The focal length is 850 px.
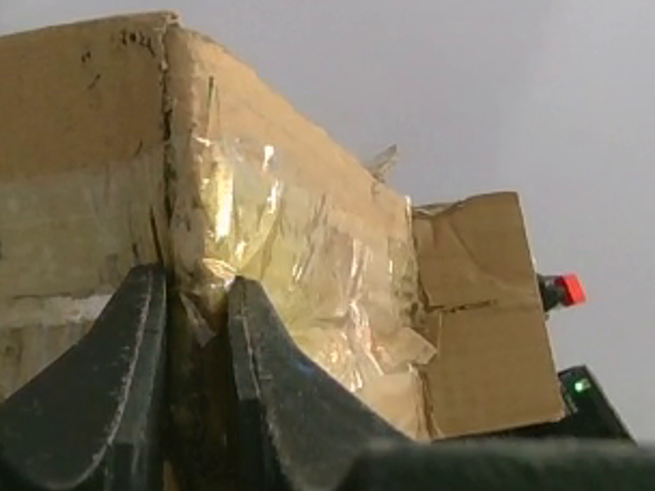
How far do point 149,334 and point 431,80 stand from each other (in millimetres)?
746

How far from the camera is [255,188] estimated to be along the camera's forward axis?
0.505 ft

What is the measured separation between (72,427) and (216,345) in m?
0.052

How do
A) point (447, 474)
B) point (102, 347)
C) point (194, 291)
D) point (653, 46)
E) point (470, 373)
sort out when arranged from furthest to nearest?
point (653, 46) > point (470, 373) > point (194, 291) > point (102, 347) > point (447, 474)

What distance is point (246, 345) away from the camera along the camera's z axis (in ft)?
0.349

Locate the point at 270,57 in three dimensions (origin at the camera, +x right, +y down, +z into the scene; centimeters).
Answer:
(-5.7, -18.6, 82.8)

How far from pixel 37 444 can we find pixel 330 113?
0.775m

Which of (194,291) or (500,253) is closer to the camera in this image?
(194,291)

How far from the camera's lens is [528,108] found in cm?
82.6

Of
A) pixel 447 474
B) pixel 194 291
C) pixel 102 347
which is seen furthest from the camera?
pixel 194 291

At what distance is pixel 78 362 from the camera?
0.097 metres

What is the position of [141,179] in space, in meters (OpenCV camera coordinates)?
(-0.031, -0.011, 0.136)

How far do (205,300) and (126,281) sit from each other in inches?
0.52

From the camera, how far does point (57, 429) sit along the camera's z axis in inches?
3.07

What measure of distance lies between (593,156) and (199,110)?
745 millimetres

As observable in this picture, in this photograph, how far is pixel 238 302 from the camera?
0.410ft

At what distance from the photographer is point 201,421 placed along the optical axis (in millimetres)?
128

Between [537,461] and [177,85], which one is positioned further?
[177,85]

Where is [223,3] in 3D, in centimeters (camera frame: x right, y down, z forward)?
(-10.4, -24.1, 82.2)

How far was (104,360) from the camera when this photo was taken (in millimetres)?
98

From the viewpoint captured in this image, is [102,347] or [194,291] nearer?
[102,347]

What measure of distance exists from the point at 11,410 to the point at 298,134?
0.354 feet

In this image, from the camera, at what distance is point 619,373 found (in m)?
0.857
